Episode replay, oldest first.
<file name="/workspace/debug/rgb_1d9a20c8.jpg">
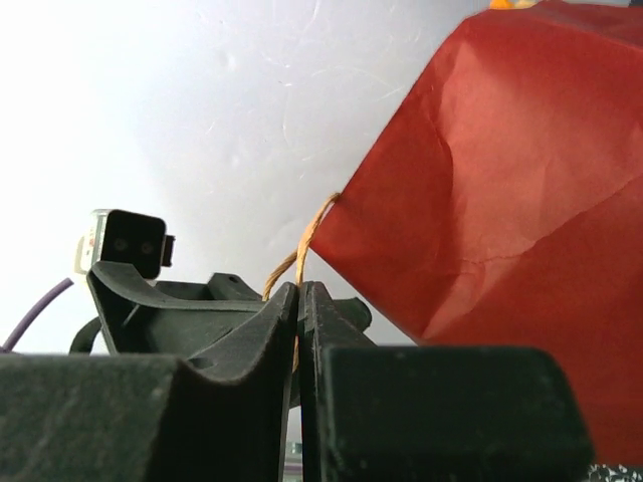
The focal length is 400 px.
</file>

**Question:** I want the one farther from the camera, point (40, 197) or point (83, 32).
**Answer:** Point (40, 197), by depth.

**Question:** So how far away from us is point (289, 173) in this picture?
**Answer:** I'd estimate 497 millimetres.

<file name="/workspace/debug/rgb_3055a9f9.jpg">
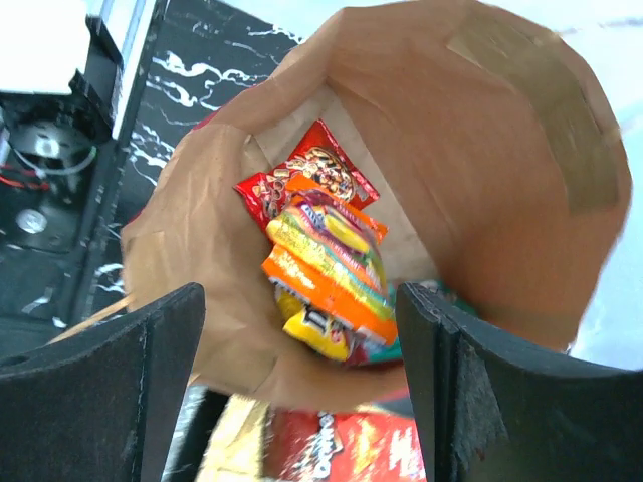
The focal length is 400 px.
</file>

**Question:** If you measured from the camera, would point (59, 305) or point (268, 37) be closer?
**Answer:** The nearer one is point (59, 305).

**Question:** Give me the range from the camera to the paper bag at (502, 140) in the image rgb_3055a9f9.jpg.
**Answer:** 297 millimetres.

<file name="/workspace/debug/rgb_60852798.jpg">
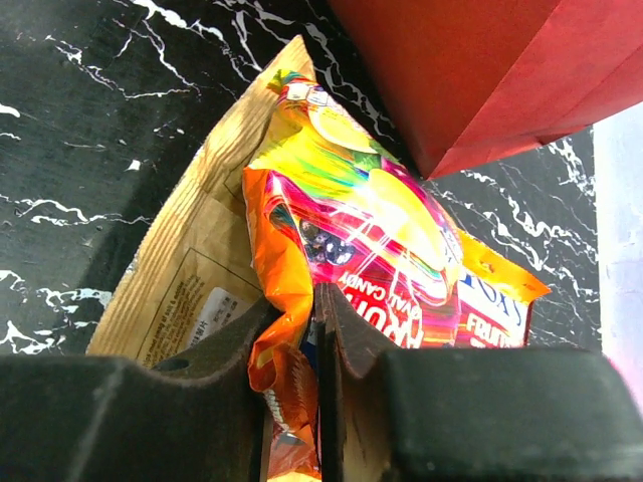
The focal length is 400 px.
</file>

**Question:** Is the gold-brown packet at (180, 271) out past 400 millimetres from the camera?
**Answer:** no

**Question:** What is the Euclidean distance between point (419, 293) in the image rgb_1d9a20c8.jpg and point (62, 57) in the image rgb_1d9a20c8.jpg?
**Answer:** Best guess: 469 millimetres.

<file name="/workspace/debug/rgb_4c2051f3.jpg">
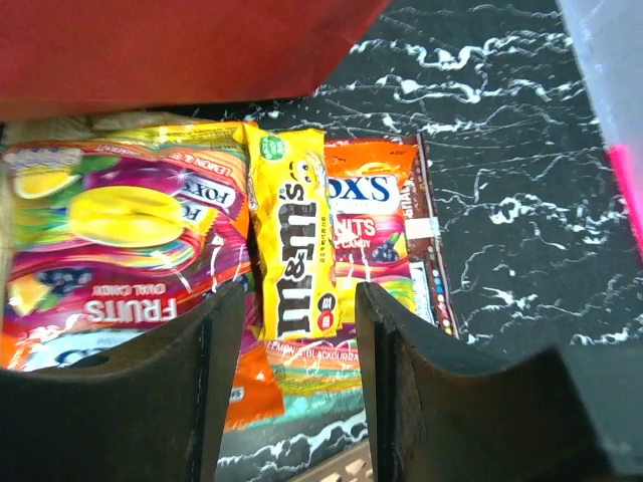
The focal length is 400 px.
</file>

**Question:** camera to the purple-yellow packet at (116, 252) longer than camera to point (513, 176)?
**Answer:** no

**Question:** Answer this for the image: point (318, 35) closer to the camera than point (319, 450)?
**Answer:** yes

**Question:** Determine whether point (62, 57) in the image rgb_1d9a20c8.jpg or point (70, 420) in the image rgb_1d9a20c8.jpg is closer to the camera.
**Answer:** Point (70, 420) in the image rgb_1d9a20c8.jpg.

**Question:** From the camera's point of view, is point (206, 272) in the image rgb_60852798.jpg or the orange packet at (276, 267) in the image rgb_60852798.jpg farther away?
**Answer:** It's point (206, 272) in the image rgb_60852798.jpg.

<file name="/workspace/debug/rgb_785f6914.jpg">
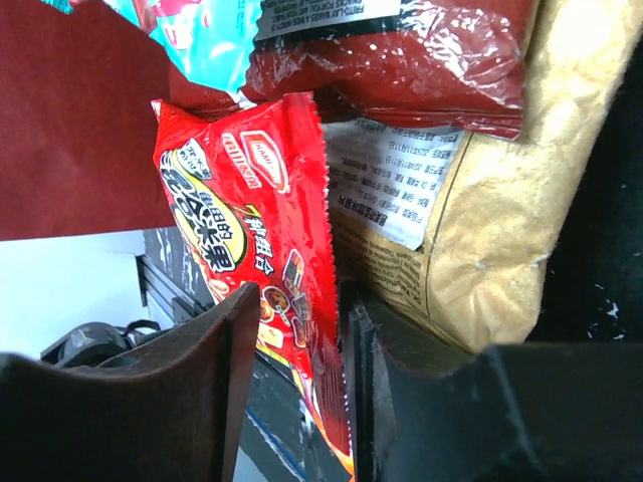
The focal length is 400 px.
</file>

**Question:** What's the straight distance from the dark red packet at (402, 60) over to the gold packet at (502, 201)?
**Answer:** They're about 36 millimetres apart.

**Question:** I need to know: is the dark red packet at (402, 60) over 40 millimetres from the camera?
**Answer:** yes

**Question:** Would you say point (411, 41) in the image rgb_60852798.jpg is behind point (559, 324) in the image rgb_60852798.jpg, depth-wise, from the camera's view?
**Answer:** no

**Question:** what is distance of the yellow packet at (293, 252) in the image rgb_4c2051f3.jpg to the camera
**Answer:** Its depth is about 209 millimetres.

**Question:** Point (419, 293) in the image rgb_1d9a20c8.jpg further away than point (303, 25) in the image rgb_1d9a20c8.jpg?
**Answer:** no

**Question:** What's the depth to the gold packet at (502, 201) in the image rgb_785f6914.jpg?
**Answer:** The depth is 83 millimetres.

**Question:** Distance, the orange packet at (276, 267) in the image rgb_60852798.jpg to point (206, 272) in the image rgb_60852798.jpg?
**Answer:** roughly 57 millimetres

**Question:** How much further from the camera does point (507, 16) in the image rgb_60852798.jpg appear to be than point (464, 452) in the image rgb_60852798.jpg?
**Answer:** Depth difference is 118 millimetres.

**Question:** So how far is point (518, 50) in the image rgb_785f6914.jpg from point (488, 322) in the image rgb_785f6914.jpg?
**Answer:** Just about 56 millimetres.

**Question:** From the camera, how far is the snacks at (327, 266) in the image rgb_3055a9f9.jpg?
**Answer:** 330 millimetres from the camera.

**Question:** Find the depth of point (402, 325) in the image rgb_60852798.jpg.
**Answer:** It's about 156 millimetres away.

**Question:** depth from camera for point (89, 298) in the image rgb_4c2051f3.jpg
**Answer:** 188 millimetres from the camera.

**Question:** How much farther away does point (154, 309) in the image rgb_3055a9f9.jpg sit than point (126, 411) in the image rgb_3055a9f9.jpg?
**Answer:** Something like 22 millimetres.

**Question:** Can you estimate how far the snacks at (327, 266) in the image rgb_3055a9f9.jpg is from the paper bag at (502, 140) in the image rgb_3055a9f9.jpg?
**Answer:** ~168 millimetres

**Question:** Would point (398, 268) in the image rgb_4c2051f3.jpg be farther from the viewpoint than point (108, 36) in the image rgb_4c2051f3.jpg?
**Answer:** yes

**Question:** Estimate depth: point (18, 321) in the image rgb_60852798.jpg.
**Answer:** I'd estimate 169 millimetres.

